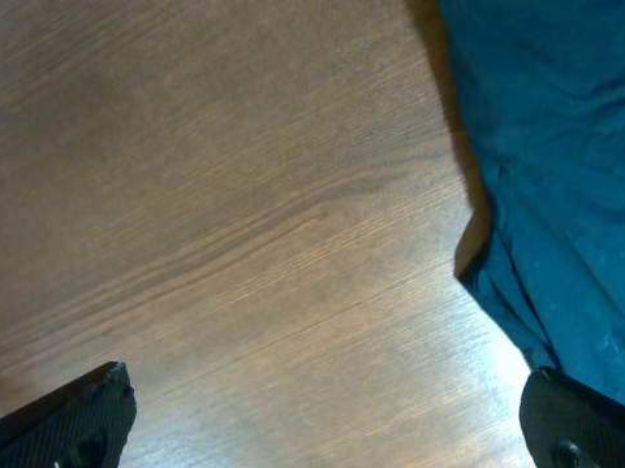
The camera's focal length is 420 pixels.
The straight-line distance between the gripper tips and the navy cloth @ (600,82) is 27.4 centimetres.
